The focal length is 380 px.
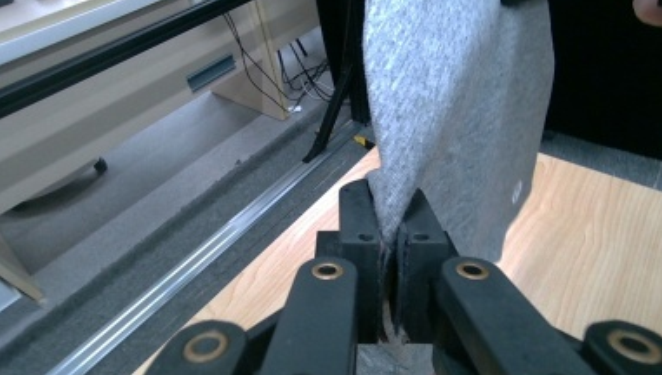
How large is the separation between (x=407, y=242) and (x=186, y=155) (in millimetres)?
1730

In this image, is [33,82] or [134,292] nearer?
[33,82]

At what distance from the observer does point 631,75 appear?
3.436 feet

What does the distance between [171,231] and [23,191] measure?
437 millimetres

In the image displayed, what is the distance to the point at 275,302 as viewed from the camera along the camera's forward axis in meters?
0.46

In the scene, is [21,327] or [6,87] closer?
[6,87]

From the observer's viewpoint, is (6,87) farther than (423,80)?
Yes

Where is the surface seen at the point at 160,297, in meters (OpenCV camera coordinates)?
(-0.527, 0.342, 1.174)

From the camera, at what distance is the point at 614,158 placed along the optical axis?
4.157 ft

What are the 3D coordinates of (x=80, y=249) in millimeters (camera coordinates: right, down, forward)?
(-900, 222, 1368)

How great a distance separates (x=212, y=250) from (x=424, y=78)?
1286 millimetres

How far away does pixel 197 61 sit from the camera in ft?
4.44

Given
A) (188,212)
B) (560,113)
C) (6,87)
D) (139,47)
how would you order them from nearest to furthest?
(6,87)
(139,47)
(560,113)
(188,212)

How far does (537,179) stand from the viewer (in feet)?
1.80

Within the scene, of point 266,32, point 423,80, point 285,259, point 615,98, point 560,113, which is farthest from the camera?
point 266,32

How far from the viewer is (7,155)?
3.405 feet

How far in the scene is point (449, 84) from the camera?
0.09 metres

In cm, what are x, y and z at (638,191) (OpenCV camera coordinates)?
(42.6, 0.6, 50.8)

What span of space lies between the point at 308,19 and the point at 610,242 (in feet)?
5.08

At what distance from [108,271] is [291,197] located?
0.67 meters

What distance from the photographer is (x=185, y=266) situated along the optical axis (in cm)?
124.6

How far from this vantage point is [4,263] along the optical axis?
1.16 metres
